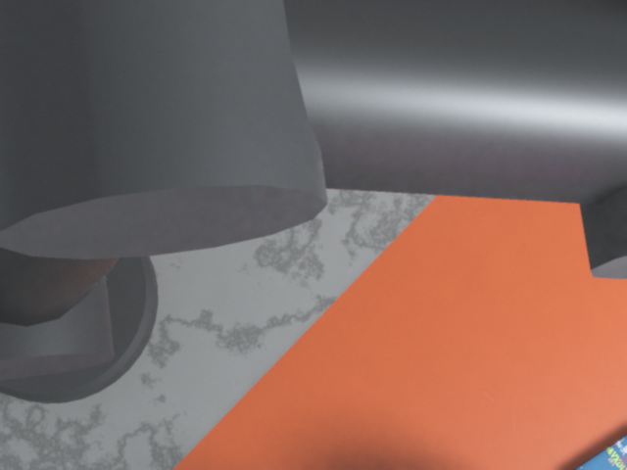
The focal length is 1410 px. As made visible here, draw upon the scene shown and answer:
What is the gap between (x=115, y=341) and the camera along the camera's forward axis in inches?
34.50

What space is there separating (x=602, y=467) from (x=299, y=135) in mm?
528

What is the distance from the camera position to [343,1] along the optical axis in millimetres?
435

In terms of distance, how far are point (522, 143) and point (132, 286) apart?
0.46m

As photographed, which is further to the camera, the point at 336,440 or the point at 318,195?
the point at 336,440

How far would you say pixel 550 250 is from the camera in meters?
0.92

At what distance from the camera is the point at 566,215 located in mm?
923

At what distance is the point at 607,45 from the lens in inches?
18.41

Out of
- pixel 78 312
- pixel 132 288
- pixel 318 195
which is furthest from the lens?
pixel 132 288

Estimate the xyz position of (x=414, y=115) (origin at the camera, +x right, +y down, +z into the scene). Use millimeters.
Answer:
(32, -38, 443)

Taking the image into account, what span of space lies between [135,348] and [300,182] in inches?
19.08

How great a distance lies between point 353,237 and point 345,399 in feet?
0.35

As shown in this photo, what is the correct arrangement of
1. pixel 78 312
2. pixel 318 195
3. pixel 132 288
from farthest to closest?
pixel 132 288, pixel 78 312, pixel 318 195

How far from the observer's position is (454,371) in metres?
0.91

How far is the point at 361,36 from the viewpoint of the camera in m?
0.43

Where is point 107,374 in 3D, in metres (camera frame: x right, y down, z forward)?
(-0.128, 0.087, 0.874)

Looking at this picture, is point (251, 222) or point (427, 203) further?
point (427, 203)

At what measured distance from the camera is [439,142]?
0.45 meters

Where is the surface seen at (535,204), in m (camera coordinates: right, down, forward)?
(0.146, -0.020, 0.925)

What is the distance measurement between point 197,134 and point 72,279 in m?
0.24

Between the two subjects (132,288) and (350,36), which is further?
(132,288)

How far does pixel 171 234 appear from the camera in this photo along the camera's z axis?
17.91 inches

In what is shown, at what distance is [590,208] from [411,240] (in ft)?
1.35
